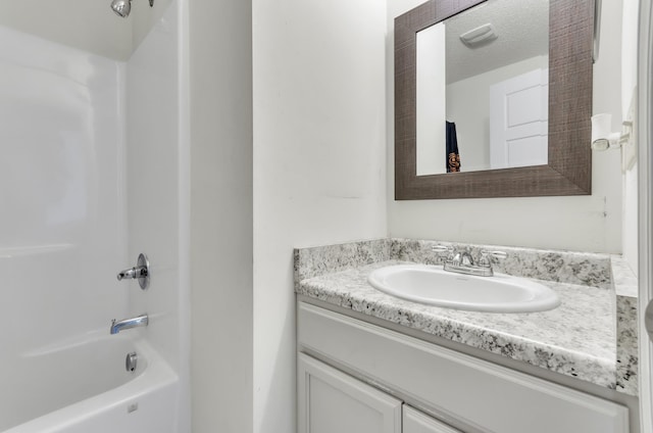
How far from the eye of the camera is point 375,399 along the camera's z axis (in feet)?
2.22

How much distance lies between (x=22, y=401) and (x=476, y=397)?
179 cm

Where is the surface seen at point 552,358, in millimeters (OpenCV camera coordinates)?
(342, 215, 449)

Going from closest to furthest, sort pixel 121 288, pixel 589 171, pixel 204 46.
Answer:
pixel 589 171, pixel 204 46, pixel 121 288

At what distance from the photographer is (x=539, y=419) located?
46cm

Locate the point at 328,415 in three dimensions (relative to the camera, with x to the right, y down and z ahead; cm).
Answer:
(0, 53, 79)

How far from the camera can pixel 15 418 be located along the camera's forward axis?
4.06 ft

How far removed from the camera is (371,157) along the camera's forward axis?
120cm

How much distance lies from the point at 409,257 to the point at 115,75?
177 cm

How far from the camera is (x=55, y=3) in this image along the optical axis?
142 cm

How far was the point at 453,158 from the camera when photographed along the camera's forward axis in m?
1.10

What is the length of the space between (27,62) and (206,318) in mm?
1471

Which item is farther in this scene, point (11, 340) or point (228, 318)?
point (11, 340)

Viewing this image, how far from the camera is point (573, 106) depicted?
84 centimetres

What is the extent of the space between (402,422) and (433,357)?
0.18 metres

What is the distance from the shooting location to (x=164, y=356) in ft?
3.71

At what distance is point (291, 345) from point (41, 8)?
1886mm

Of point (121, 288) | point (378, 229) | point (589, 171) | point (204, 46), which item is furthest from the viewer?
point (121, 288)

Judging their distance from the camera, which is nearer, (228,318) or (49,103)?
(228,318)

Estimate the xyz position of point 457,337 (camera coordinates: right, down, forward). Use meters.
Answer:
(0.24, 0.22, 0.54)

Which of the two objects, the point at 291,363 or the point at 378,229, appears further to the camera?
the point at 378,229

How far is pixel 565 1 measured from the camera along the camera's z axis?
86cm

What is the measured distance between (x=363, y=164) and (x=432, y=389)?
2.60 ft
